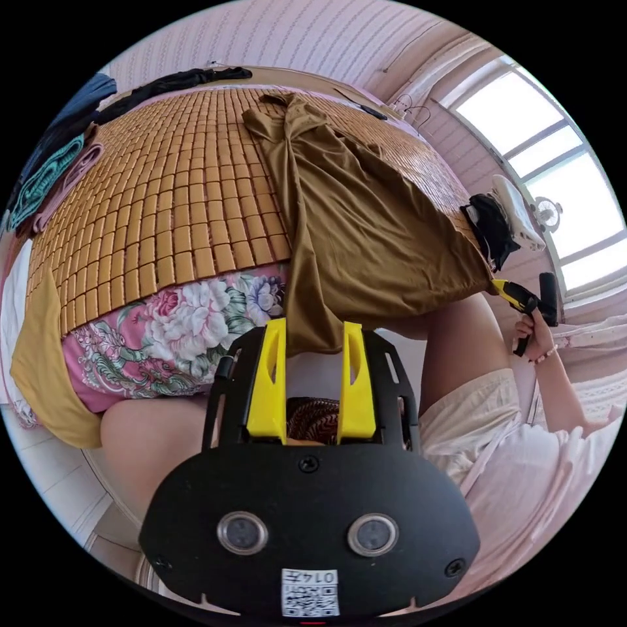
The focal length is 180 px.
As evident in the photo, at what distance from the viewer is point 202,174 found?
0.597 ft

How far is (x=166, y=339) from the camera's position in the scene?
154mm

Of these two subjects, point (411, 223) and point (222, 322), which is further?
point (411, 223)

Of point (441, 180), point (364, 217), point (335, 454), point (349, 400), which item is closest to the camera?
point (335, 454)

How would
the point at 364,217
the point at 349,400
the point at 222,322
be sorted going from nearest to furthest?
the point at 349,400
the point at 222,322
the point at 364,217

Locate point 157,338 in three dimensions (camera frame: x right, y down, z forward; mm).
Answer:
(-166, 20, 149)

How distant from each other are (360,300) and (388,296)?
5.4 centimetres

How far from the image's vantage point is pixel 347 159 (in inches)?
10.78

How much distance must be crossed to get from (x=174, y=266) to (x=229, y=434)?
0.188m

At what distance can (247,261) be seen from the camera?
193 mm

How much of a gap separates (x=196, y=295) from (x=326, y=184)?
263 mm

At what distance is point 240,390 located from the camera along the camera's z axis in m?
0.072

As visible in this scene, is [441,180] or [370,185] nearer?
[370,185]

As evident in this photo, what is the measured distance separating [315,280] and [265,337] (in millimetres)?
137

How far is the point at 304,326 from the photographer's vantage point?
222 mm

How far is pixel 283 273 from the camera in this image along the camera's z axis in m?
0.213

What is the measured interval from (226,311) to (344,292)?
0.147 meters

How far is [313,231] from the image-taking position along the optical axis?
0.759 ft

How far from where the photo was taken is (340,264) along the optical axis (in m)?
0.240

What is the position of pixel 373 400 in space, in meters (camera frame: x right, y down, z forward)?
(0.024, 0.034, 0.071)

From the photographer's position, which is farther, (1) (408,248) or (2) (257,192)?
(1) (408,248)

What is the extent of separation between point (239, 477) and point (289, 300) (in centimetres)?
18.1

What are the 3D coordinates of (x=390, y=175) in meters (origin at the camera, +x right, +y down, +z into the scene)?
(0.154, -0.296, 0.290)
